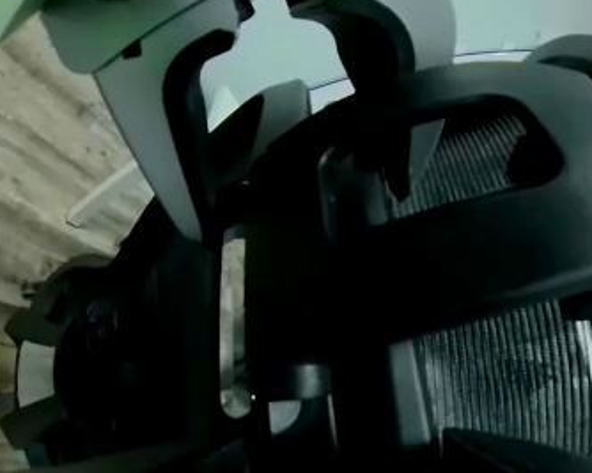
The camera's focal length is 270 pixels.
1. Camera distance of the spot at (x=562, y=422)?
1. 101 centimeters
2. 68 centimeters
3. 45 centimeters
3. 45 centimeters
2. Is the spot at (x=321, y=71) located more distant from the camera compared to the spot at (x=486, y=367)?
1. Yes
2. No
1. Yes
3. Is the spot at (x=318, y=55) nearer the camera than the spot at (x=119, y=147), or is it the reverse?
1. the spot at (x=318, y=55)
2. the spot at (x=119, y=147)
2. the spot at (x=119, y=147)
4. Can you estimate how far the spot at (x=562, y=422) is from the spot at (x=486, y=367)?
1. 62 centimeters
2. 33 centimeters
2. 33 centimeters
5. Camera-to-spot at (x=573, y=394) range?
1. 70 centimeters
2. 48 centimeters
2. 48 centimeters
